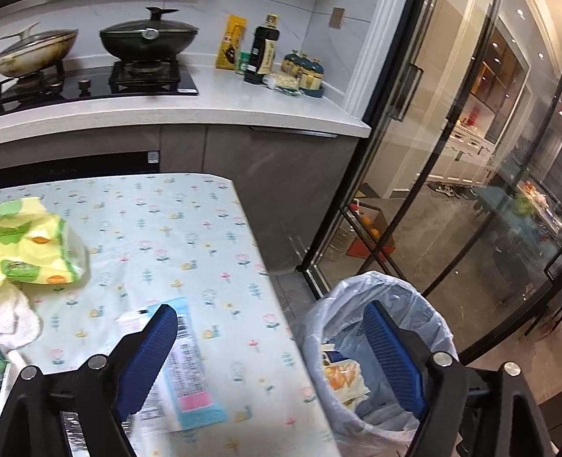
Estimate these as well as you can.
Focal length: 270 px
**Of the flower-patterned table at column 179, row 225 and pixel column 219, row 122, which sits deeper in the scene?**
Looks like pixel column 219, row 122.

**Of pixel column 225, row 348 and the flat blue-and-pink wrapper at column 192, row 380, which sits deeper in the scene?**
Looks like pixel column 225, row 348.

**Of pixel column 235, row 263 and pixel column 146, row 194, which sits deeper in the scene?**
Looks like pixel column 146, row 194.

